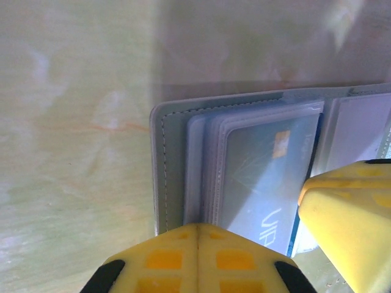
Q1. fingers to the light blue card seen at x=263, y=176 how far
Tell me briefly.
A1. The light blue card seen at x=263, y=176 is 3.1cm away.

